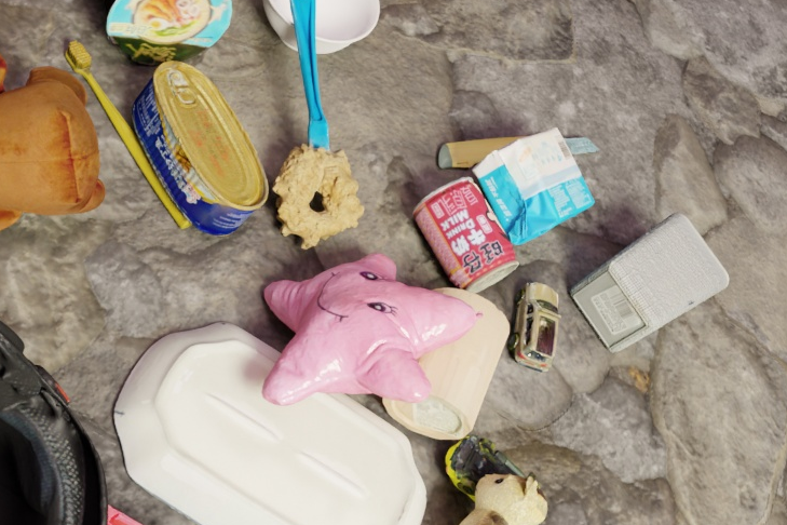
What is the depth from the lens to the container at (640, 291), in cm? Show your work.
Opposite edges: (592, 328), (710, 247)
Actual size across the line of sight ≈ 14.1 cm
Size in the image = √((710 − 592)² + (328 − 247)²) = 143 px
Focal length ≈ 990 px
Depth = focal length × actual size / size in the image = 990 × 14.1 / 143 = 97.6 cm
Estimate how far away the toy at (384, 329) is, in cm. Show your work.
Opposite edges: (274, 315), (480, 315)
Actual size across the line of sight ≈ 16.6 cm
Size in the image = 480 − 274 = 206 px
Depth = focal length × actual size / size in the image = 990 × 16.6 / 206 = 79.8 cm
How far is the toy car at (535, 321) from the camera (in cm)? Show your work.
Opposite edges: (542, 283), (528, 368)
Actual size across the line of sight ≈ 8.1 cm
Size in the image = √((542 − 528)² + (368 − 283)²) = 86 px
Depth = focal length × actual size / size in the image = 990 × 8.1 / 86 = 93.2 cm
